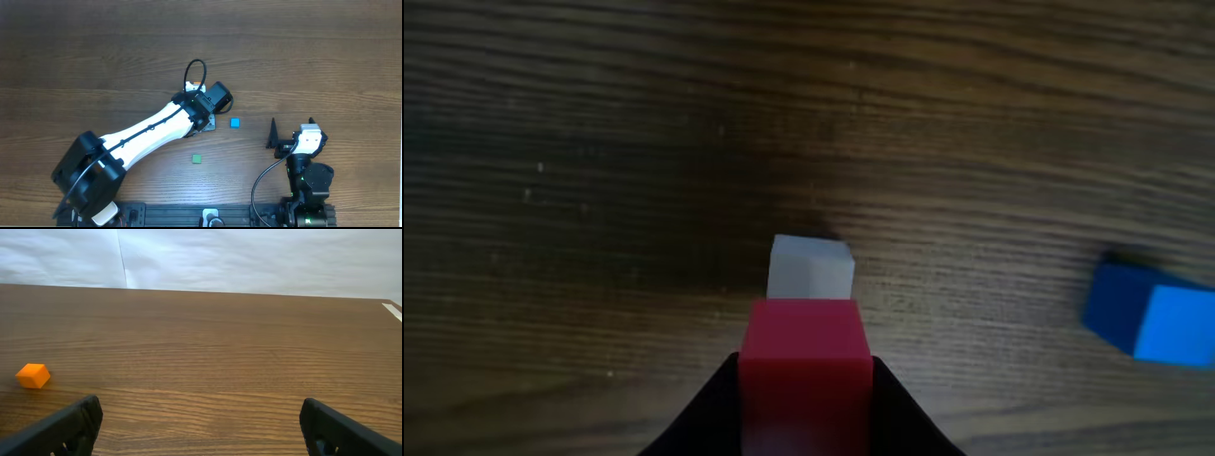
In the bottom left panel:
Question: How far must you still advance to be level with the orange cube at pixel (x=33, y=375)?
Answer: ~0.166m

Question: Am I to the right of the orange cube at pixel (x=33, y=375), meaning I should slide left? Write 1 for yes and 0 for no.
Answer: 1

